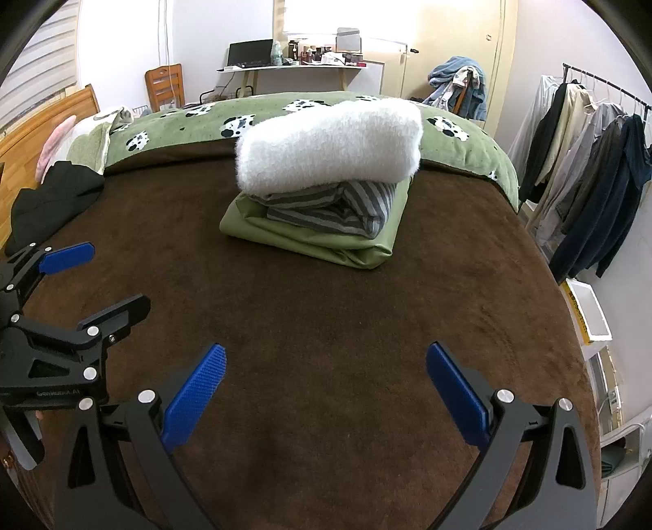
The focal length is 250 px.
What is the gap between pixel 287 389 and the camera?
0.761 ft

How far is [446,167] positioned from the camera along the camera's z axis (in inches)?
23.11

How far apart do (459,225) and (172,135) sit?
2.568 ft

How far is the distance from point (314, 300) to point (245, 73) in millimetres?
1751

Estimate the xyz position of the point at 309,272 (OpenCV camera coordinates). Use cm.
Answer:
(-2.2, 0.3, 34.1)

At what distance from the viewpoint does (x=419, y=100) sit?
4.531 ft

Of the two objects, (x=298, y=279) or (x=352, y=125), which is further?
(x=298, y=279)

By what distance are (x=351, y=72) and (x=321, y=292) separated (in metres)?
1.856

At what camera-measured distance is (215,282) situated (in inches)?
12.45

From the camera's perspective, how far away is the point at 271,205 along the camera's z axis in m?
0.342

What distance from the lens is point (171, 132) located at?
21.87 inches

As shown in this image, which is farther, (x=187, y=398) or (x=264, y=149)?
(x=264, y=149)

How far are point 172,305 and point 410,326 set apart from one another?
1.004ft

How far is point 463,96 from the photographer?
3.842 feet

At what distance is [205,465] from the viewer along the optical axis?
16.4cm

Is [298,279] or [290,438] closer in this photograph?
[290,438]

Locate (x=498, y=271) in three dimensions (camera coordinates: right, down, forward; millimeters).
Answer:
(296, 1, 357)

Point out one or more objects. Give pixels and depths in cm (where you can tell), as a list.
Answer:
- wooden chair [165, 86]: 131.7 cm
- fluffy white garment [330, 147]: 27.5 cm
- green spotted quilt [269, 107]: 54.6 cm
- crumpled black garment [53, 200]
- clothes rack [591, 163]
- brown bed cover [326, 310]: 30.0 cm
